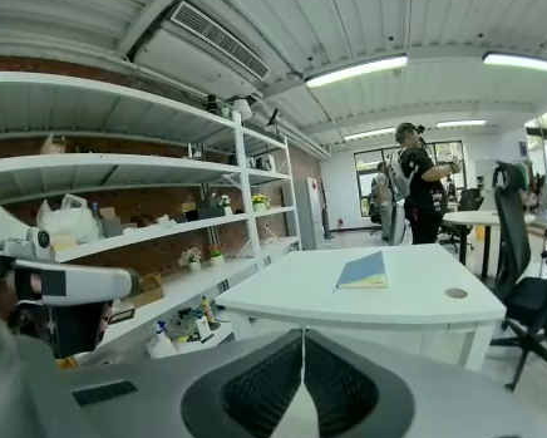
The range from the camera to point 380,323 is 0.3 meters.
Point 169,186 lies at roughly 1.8 meters from the camera.
Looking at point 429,82 and point 472,308, what sits nearer the lens is point 472,308.
The estimated distance from point 472,308 to point 169,186 is 2.1 meters.
